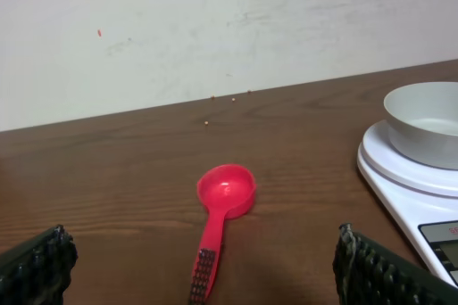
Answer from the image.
<question>Which direction, left or right, aligns the end effector with the scoop @ (x=227, y=185)?</question>
<answer>I'm going with right.</answer>
<question>Lateral shift needed to align the end effector with the white scale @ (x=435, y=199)? Roughly is fine.</question>
<answer>Around 21 centimeters right.</answer>
